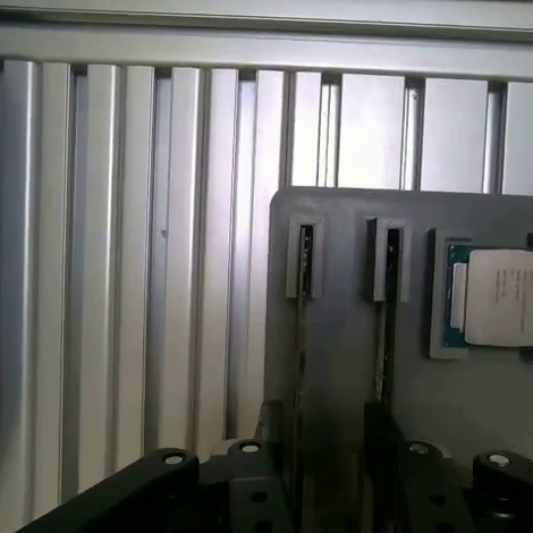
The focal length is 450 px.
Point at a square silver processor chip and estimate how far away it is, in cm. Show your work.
Pixel: (509, 288)
Edge pixels: (506, 346), (512, 250)
Size in pixels = sqrt((512 - 506)^2 + (346 - 250)^2) = 96 px
True size ≈ 4.2 cm
Distance from the camera = focal length * true size / size in pixels = 450 * 4.2 / 96 = 19.7 cm
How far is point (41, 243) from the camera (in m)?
0.214
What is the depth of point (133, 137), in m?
0.213
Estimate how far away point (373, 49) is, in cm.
21.0
